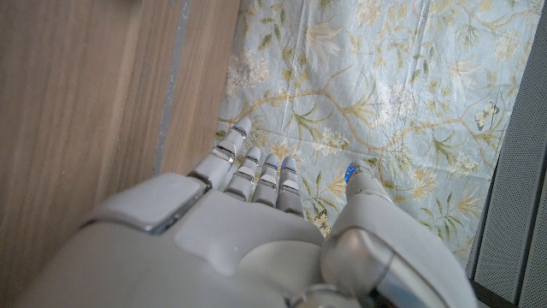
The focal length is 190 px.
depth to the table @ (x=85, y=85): 5.4 inches.
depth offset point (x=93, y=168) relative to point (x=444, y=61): -15.2 inches.
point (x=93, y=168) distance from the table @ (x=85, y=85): 2.4 inches.
